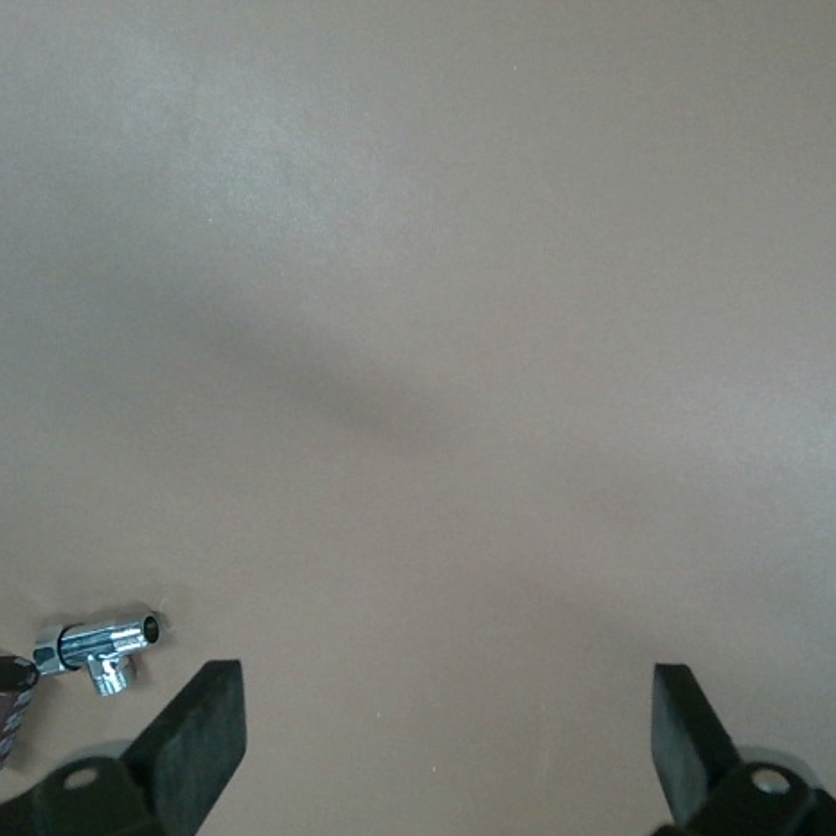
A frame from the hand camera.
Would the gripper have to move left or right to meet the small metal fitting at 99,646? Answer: left
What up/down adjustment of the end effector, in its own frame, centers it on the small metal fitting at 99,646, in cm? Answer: down by 6 cm
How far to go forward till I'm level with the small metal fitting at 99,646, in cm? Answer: about 18 cm
